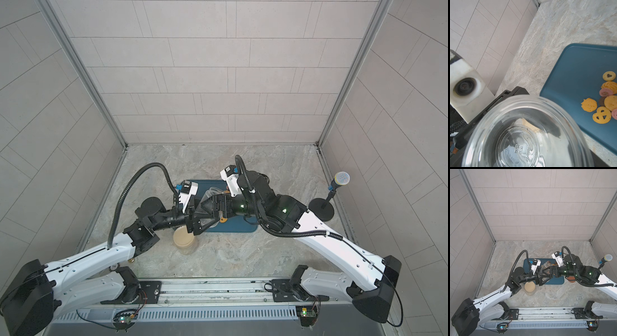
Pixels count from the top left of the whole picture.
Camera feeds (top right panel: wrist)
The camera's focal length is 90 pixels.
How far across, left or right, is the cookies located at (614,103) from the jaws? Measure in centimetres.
right 25.4 cm

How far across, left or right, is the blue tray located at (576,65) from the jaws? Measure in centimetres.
right 20.2 cm

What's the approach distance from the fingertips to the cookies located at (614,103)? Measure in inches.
6.3 in

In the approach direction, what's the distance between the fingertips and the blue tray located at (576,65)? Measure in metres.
0.314 m

